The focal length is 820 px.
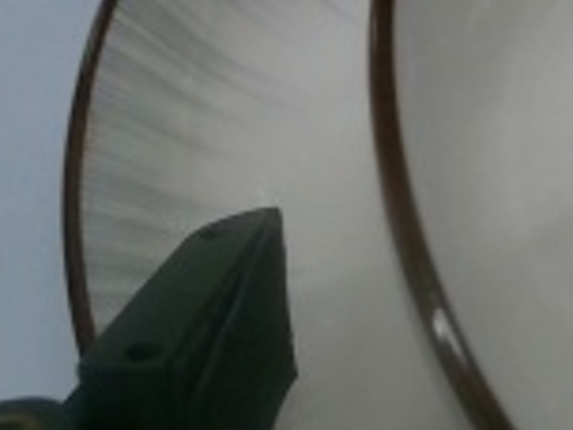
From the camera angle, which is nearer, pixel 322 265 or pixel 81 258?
pixel 81 258

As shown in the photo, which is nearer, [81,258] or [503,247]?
[81,258]

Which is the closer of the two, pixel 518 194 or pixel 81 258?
pixel 81 258

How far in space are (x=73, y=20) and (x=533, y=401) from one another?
0.103 m

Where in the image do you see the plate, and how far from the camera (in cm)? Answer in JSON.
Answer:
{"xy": [216, 81], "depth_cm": 12.7}

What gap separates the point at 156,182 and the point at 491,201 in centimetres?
5.1

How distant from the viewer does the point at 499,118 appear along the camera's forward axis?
131 millimetres

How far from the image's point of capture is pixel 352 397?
0.400 feet

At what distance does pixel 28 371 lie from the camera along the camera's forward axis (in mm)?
132

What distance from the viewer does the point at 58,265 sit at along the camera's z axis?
5.44 inches

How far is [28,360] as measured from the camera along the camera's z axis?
0.436 feet

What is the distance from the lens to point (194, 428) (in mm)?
69

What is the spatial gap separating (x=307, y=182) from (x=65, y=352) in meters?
0.044

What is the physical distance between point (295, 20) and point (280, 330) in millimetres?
61

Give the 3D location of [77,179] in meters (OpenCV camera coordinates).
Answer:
(-0.025, -0.004, 0.108)

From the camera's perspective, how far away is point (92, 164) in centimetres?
11.0

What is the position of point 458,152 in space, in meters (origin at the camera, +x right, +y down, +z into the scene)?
(0.028, -0.010, 0.129)

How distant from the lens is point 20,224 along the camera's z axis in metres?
0.141
